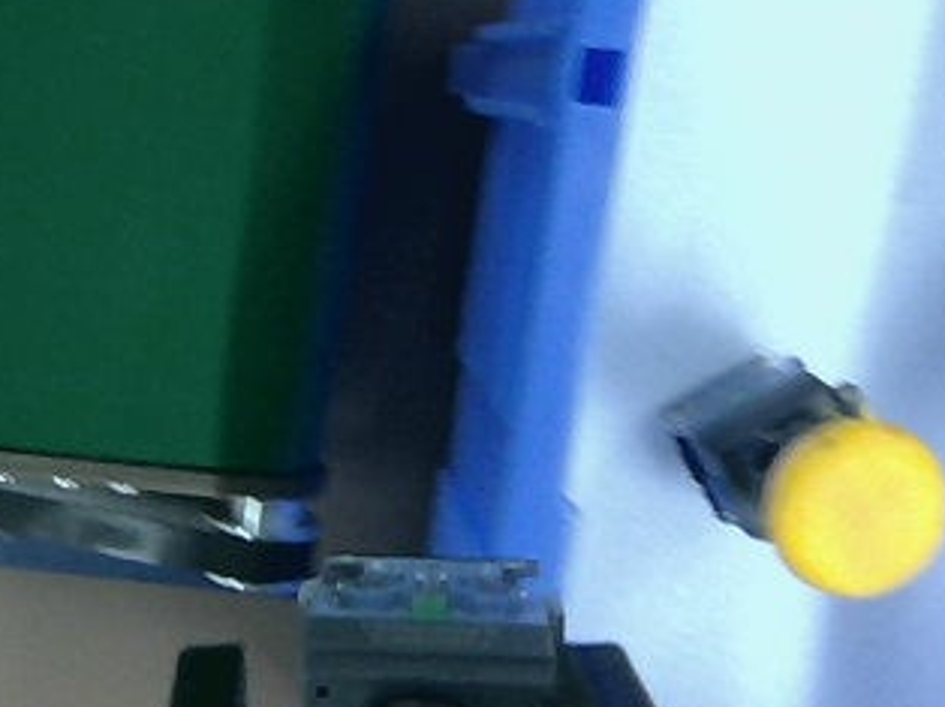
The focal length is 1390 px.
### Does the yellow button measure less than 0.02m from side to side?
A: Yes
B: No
B

